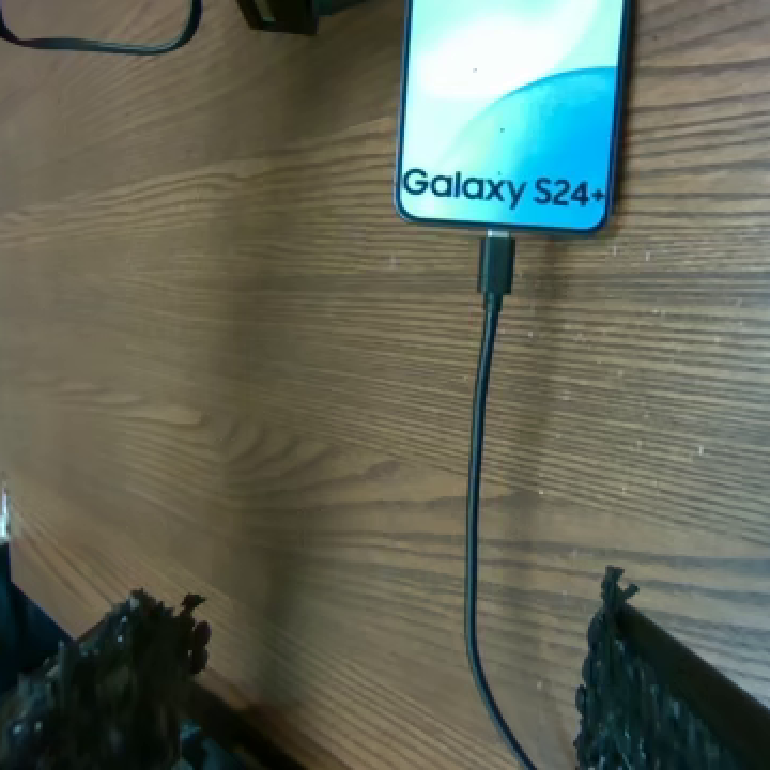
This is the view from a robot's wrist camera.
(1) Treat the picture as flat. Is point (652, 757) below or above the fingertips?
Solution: Below
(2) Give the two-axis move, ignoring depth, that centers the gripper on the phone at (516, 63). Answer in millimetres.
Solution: 42 millimetres to the right / 72 millimetres up
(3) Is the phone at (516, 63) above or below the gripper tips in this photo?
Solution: Above
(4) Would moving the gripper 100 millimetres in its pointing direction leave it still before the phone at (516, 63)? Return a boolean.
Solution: True
